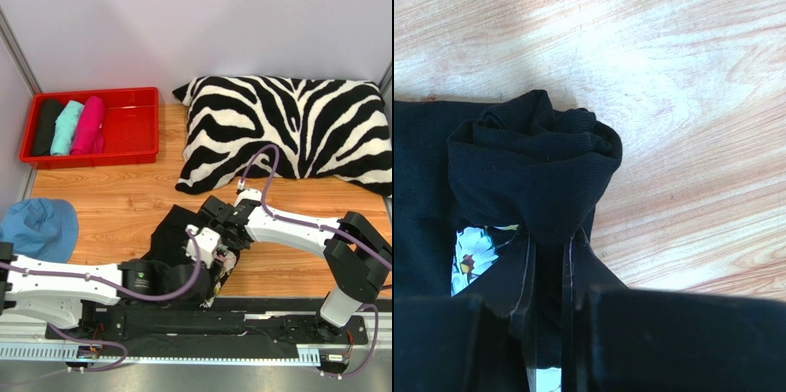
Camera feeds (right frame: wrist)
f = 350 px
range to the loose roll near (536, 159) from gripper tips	3.5 cm.
